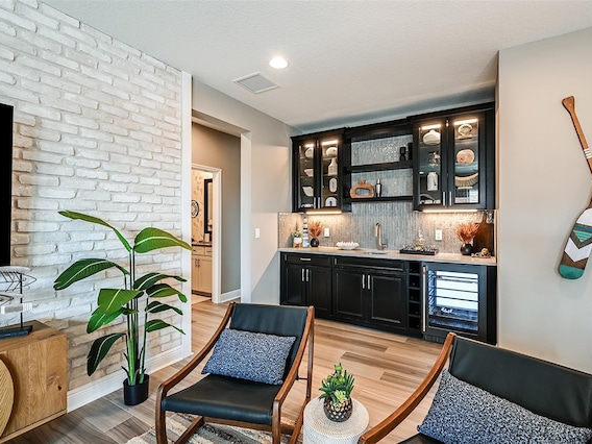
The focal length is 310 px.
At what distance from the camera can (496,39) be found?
2423 mm

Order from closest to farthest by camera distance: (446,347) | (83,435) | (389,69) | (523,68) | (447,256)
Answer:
(446,347), (83,435), (523,68), (389,69), (447,256)

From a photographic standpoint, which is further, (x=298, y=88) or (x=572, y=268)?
(x=298, y=88)

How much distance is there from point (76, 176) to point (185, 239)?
1072 millimetres

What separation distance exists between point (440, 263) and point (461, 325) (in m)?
0.72

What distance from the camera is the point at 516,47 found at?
2.51 metres

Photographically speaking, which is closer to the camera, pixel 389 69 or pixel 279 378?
pixel 279 378

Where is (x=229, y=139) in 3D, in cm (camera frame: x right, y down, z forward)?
(-115, -145, 540)

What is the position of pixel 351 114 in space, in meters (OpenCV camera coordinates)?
(0.80, -1.54, 4.32)

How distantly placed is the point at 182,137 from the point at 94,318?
186 centimetres

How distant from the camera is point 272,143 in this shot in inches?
176

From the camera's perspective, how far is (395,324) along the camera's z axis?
368cm

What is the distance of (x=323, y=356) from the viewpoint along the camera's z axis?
3.12m

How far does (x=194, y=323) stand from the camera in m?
4.20

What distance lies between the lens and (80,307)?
2.41 m

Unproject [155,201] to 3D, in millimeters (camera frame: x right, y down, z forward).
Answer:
(-1300, -190, 2916)

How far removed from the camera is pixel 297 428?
1.82 meters

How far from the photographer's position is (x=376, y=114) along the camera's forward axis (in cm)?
429

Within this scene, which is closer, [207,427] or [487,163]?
[207,427]

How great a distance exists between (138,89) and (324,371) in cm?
305

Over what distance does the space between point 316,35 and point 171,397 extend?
2.71 metres

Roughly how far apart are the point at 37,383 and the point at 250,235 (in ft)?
8.46

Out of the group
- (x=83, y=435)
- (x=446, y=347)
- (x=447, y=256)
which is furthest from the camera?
(x=447, y=256)
